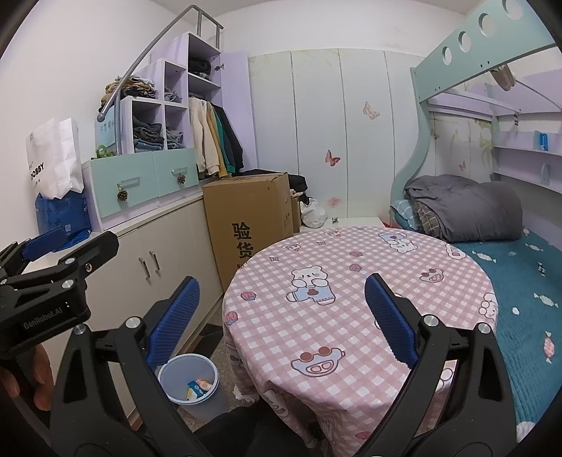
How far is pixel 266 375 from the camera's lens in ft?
0.692

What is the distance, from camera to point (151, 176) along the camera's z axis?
909 millimetres

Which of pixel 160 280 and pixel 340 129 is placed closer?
pixel 160 280

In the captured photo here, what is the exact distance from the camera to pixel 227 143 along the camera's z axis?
1.374 meters

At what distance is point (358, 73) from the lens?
137.6cm

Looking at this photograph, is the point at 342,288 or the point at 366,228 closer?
the point at 342,288

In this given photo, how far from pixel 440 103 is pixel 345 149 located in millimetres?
951

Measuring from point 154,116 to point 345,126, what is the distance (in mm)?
1342

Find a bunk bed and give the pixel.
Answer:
(535,278)

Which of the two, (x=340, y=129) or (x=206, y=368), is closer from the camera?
(x=206, y=368)

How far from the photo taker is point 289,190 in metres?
1.471

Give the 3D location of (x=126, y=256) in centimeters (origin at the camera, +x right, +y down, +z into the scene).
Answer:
(-60.1, 15.5, 66.6)

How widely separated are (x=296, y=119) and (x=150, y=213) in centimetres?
127.6

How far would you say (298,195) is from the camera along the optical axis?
5.036 feet

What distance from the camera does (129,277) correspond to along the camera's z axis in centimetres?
67.0

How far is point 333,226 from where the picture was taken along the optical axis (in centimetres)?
156.9

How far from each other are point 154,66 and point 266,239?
4.051 ft

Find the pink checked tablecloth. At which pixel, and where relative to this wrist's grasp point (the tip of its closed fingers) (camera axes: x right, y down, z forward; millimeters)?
(351,281), offset (131, 88, 261)

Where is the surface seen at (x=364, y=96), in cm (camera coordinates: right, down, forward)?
(64.1, -94.0, 142.9)
